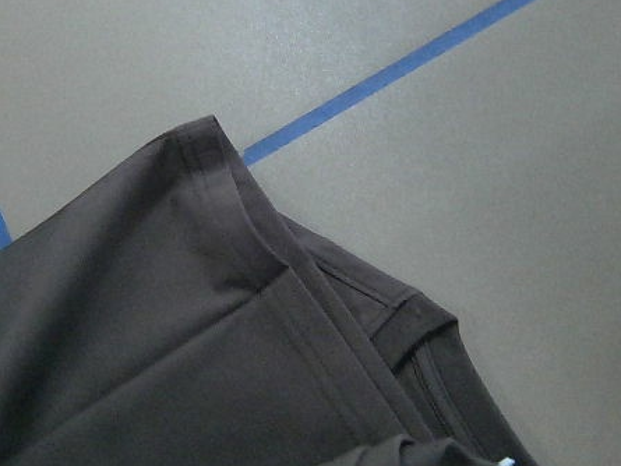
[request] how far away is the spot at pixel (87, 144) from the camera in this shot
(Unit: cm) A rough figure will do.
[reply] Maybe 36 cm.
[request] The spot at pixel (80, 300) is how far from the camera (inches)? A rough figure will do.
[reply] Roughly 13 in from the viewpoint.
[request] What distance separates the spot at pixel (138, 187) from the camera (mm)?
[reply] Approximately 340 mm.
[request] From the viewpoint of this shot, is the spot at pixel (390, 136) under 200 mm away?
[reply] no
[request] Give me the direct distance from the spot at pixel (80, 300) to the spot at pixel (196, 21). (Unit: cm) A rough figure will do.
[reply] Just about 18 cm.
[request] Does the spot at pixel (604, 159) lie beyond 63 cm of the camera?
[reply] no
